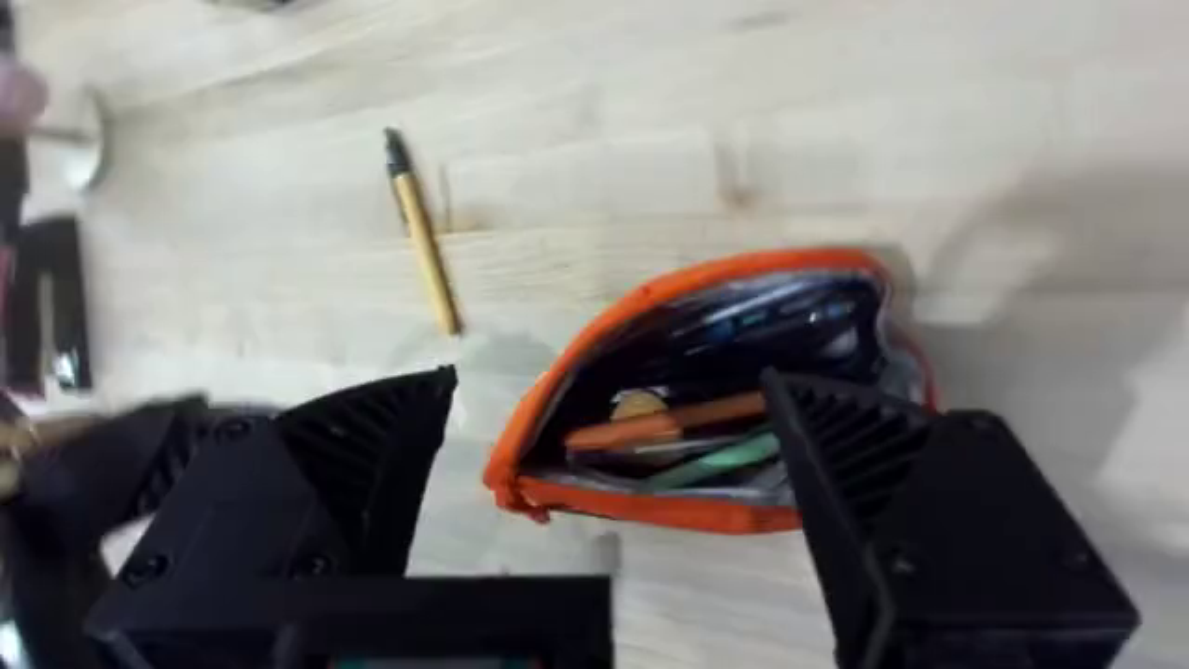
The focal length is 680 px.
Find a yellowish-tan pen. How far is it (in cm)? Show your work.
Pixel: (422, 227)
Edge pixels: (387, 128), (456, 334)
Size in the image = sqrt((456 - 387)**2 + (334 - 128)**2) = 217 px
Physical size ~ 14.9 cm
Distance from the camera = focal length * physical size / size in the image = 680 * 14.9 / 217 = 46.7 cm
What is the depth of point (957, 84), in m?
0.30
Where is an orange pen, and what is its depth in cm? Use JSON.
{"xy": [664, 426], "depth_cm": 33.4}
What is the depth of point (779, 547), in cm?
35.4
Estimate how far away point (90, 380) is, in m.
0.69
